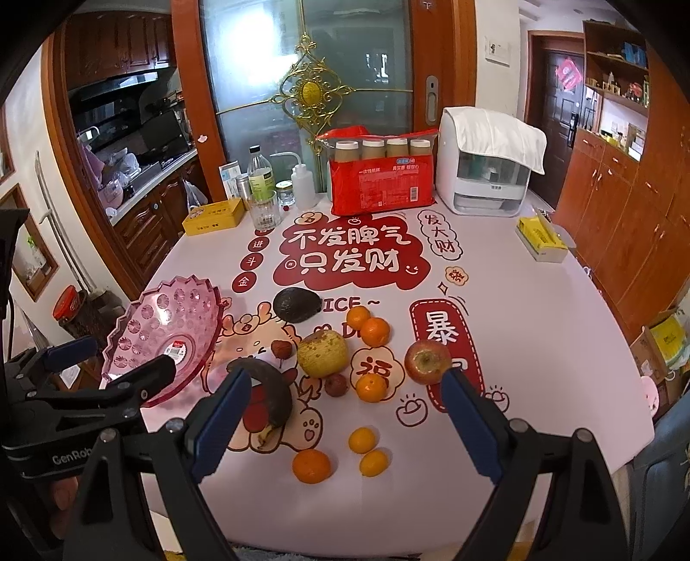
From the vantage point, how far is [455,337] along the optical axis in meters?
0.400

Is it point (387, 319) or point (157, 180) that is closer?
point (387, 319)

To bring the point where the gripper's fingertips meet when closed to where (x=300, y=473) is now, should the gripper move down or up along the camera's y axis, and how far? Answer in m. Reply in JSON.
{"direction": "down", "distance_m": 0.165}

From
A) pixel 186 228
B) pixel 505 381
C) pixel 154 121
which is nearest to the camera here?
pixel 505 381

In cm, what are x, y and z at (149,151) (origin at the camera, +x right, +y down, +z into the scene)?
(-156.7, -116.1, 142.4)

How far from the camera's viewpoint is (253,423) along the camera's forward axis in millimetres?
323

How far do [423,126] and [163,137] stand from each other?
2.126 m

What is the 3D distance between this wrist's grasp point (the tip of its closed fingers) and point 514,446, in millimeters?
86

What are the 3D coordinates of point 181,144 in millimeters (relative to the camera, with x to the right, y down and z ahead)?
(-1359, -1263, 1594)

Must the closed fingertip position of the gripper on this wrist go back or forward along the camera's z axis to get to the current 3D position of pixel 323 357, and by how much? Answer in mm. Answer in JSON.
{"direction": "forward", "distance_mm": 206}

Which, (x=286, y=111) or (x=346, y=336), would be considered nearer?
(x=346, y=336)

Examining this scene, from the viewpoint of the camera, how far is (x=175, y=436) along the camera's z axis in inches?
2.61

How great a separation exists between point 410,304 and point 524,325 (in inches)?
8.75

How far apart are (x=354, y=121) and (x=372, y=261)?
1.499 ft

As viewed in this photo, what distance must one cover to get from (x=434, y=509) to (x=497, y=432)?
0.271 metres

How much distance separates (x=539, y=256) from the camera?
504 mm

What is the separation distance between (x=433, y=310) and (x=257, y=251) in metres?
0.412

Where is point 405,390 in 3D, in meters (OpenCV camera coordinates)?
(0.084, 0.131, 0.348)

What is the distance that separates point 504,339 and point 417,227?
1.155 feet

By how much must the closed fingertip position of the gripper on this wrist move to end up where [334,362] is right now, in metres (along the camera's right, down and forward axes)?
(-0.017, 0.049, 0.211)

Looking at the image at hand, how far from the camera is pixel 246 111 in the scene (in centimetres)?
61.3

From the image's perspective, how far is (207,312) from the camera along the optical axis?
422 millimetres

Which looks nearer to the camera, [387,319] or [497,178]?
[387,319]

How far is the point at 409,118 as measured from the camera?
0.641 m

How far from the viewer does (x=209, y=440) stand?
72mm

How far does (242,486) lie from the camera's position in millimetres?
259

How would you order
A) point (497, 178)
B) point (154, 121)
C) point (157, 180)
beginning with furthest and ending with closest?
point (154, 121)
point (157, 180)
point (497, 178)
